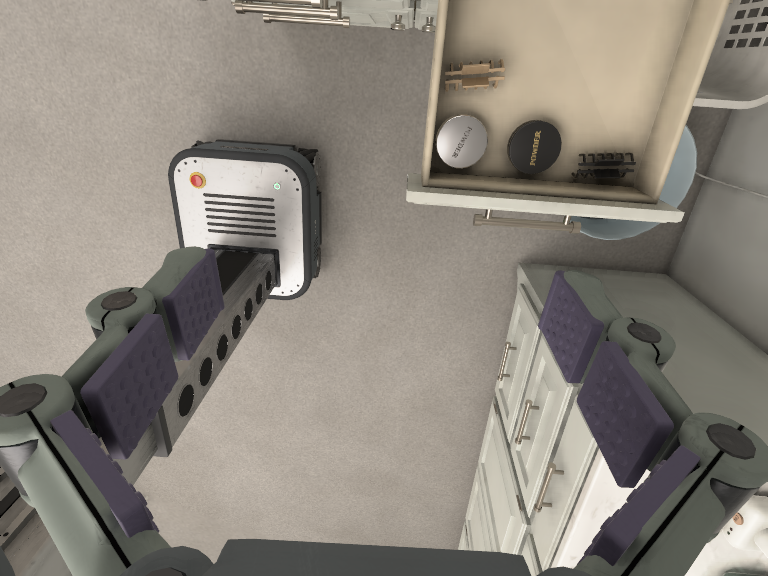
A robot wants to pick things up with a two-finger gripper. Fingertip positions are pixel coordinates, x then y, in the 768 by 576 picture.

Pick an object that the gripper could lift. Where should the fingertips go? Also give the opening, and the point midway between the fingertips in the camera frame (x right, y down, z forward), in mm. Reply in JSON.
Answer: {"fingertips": [[500, 145], [564, 136]], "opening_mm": 87, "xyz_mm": [209, -208, 602]}

